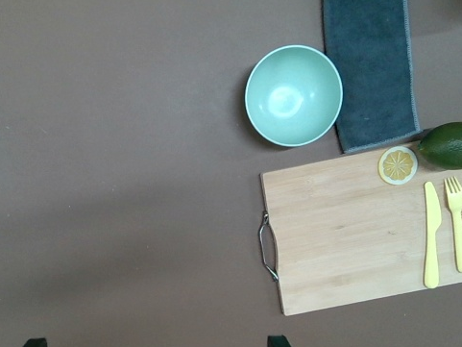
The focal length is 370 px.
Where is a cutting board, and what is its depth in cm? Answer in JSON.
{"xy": [349, 229], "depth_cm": 57.6}
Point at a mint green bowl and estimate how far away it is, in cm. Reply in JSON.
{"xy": [293, 89], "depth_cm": 54.0}
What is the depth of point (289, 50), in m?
0.506
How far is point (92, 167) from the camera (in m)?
0.568
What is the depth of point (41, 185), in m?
0.572
